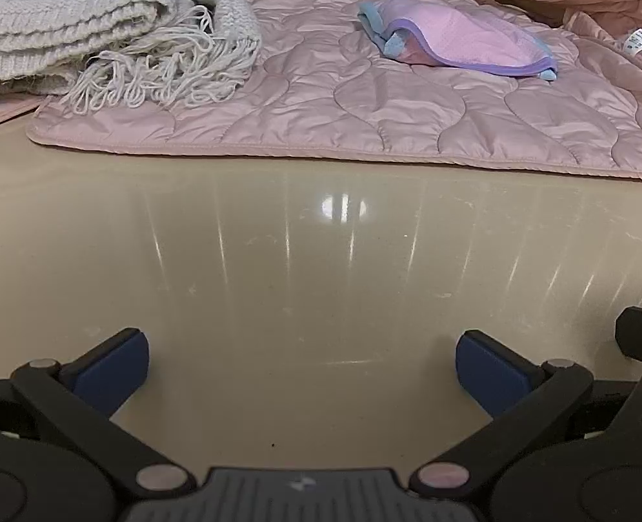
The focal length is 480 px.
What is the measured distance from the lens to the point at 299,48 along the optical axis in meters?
0.363

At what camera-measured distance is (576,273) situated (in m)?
0.191

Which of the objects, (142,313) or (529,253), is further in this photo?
(529,253)

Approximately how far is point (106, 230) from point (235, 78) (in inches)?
5.79

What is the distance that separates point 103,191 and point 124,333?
12.2cm

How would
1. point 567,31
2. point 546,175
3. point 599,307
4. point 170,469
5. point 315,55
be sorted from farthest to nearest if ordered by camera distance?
point 567,31, point 315,55, point 546,175, point 599,307, point 170,469

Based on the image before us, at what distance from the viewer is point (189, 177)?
0.238 m

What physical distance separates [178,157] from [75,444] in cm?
21.0

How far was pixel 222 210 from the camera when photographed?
0.714 ft

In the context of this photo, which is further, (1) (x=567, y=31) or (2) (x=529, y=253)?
(1) (x=567, y=31)

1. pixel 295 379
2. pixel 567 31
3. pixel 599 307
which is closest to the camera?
pixel 295 379

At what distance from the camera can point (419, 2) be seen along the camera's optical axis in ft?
1.198

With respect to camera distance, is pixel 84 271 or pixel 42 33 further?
pixel 42 33

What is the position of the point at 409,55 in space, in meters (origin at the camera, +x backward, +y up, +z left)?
(-0.351, 0.160, -0.071)

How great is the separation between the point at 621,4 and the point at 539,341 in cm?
50.7

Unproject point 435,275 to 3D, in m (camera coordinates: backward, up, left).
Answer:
(-0.190, -0.006, -0.046)

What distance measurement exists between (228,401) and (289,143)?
152mm

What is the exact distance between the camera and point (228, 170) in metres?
0.243

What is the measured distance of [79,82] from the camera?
27.8cm

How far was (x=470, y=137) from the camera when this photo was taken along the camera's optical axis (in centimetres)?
26.2

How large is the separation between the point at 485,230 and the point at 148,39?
24.1 centimetres

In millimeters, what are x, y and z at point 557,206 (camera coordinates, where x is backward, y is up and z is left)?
(-228, 26, -123)

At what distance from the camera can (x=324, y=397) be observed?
0.148 m
